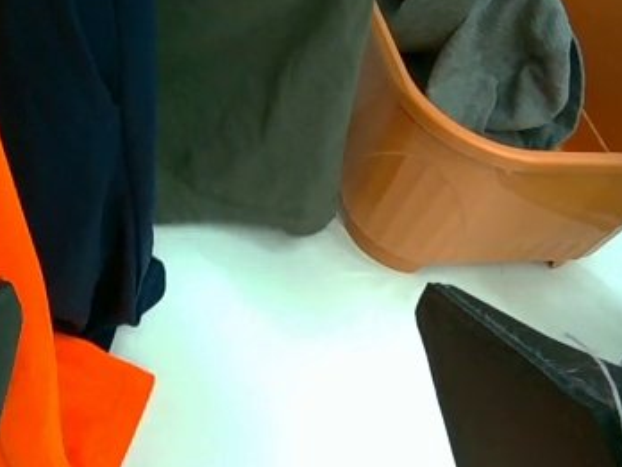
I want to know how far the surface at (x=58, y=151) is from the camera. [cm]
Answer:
24.7 centimetres from the camera.
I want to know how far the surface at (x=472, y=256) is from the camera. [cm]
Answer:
55.9 centimetres from the camera.
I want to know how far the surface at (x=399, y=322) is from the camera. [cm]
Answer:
54.3 centimetres from the camera.
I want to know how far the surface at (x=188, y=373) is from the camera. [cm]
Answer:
46.5 centimetres from the camera.
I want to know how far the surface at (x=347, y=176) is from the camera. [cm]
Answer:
55.3 centimetres from the camera.
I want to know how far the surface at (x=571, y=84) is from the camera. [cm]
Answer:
52.8 centimetres from the camera.
